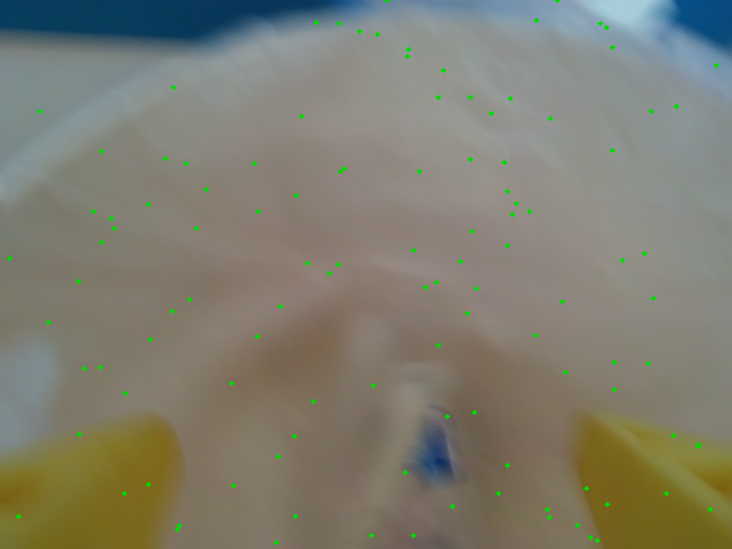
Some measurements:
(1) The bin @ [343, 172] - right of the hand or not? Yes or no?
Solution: No.
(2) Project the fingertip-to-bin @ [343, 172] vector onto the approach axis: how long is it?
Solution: About 4.2 in.
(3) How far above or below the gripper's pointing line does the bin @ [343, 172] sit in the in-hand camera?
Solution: Up by 1.2 in.
